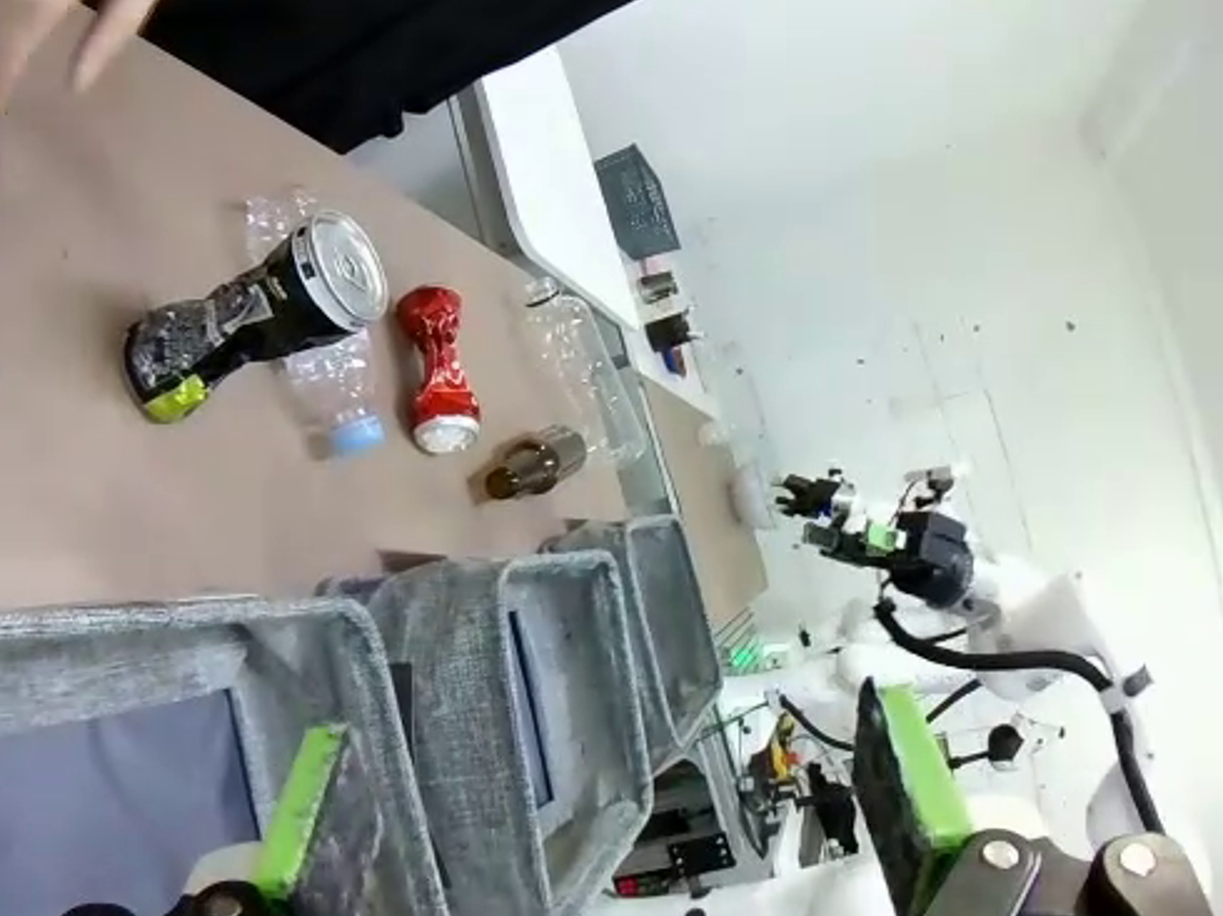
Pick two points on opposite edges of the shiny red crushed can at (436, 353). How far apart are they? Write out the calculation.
Physical size ≈ 13.4 cm
Edge pixels: (427, 285), (450, 453)
Size in the image = √((450 - 427)² + (453 - 285)²) = 170 px
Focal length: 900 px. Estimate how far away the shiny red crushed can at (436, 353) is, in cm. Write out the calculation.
Depth = focal length · physical size / size in the image = 900 · 13.4 / 170 = 70.9 cm
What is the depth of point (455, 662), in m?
0.47
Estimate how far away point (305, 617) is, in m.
0.38
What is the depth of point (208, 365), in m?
0.39
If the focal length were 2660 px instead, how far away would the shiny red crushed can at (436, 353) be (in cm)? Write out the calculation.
Depth = focal length · physical size / size in the image = 2660 · 13.4 / 170 = 209.7 cm
